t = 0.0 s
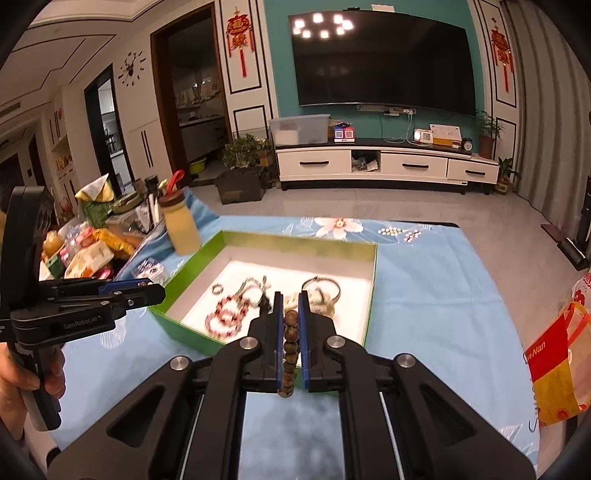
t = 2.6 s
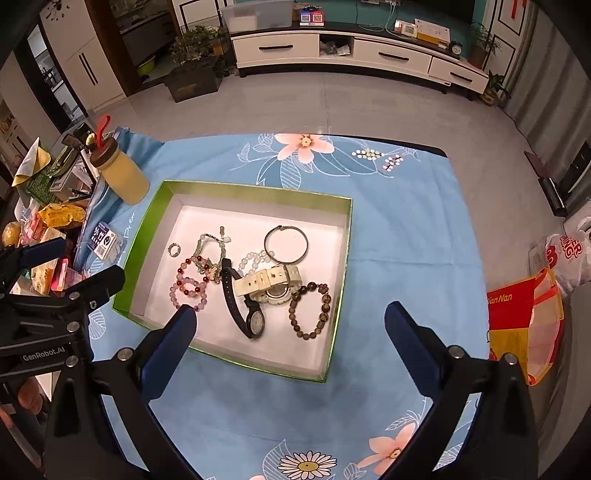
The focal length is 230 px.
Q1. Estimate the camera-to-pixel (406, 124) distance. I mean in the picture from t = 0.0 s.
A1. 1.67 meters.

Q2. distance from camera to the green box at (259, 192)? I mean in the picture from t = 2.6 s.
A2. 0.28 meters.

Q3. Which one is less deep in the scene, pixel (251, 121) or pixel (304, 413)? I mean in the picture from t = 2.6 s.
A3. Pixel (304, 413).

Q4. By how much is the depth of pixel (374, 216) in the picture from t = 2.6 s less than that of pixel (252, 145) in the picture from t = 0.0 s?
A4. 1.55 meters.

